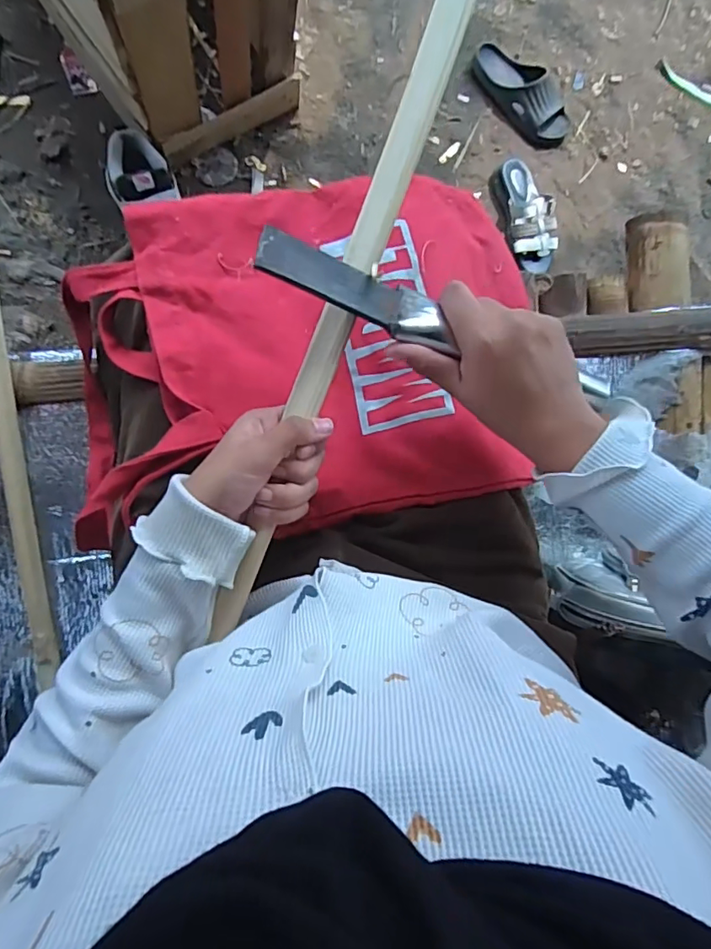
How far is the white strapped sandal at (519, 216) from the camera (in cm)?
109.7
